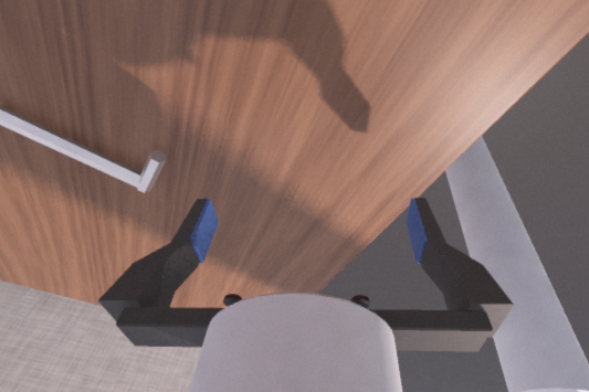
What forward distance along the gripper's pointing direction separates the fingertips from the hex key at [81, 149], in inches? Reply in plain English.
For the fingertips to be even with the hex key at [81, 149], the arm must advance 1.6 inches.
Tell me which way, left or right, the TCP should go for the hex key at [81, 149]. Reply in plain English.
With the gripper as reference, the hex key at [81, 149] sits to the left.
